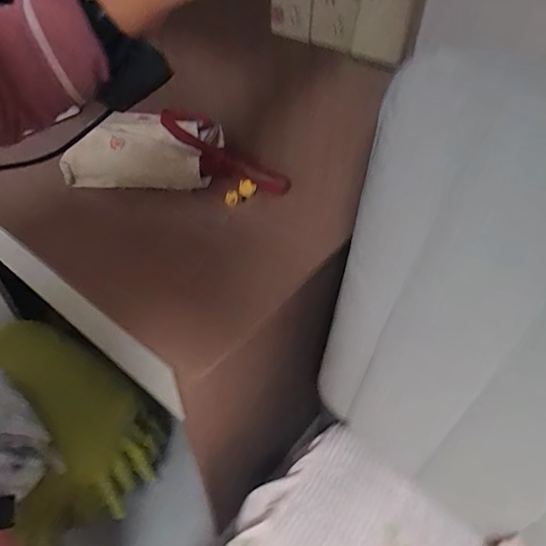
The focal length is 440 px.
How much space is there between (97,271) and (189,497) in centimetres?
84.6

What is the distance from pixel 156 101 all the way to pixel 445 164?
0.757 m

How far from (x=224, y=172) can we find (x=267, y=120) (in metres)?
0.141

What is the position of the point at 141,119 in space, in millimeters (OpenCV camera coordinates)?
(-293, -340, 972)

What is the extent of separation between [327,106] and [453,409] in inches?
21.40

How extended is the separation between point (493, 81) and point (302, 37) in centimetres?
38.7

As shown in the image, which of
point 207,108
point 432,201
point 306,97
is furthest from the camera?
point 207,108

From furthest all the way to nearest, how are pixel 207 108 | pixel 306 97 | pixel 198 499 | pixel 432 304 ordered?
pixel 198 499
pixel 207 108
pixel 306 97
pixel 432 304

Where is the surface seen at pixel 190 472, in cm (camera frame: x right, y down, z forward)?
(-24.8, 59.8, 130.9)

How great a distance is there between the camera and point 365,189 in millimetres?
612

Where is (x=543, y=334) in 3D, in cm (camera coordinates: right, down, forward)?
(33.0, 7.5, 53.4)

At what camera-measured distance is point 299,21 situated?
2.398ft

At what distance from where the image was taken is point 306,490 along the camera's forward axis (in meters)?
0.795

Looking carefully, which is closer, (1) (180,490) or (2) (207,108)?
(2) (207,108)

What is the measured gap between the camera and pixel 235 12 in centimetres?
77.9

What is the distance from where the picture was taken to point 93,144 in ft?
2.889

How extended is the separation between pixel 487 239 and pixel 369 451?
459mm

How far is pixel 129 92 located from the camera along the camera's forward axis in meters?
0.409

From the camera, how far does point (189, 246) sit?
797 millimetres

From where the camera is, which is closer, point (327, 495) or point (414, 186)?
point (414, 186)

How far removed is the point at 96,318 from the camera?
70.8cm

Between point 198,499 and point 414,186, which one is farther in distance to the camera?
point 198,499

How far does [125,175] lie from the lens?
89.5cm
